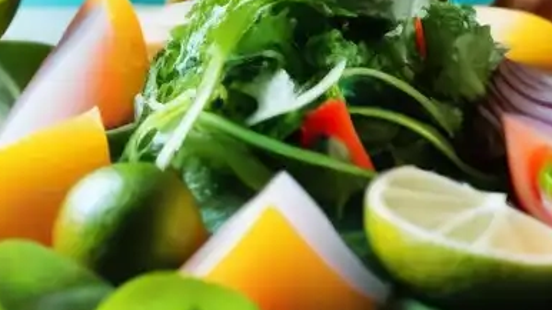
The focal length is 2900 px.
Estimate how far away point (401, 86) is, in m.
0.707
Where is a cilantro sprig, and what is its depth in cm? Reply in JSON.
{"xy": [311, 57], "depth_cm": 71.3}
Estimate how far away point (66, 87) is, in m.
0.747
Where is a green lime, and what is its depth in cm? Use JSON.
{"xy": [465, 242], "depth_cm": 65.4}
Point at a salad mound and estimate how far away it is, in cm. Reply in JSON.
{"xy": [323, 226], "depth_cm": 64.4}
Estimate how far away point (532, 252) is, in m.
0.659
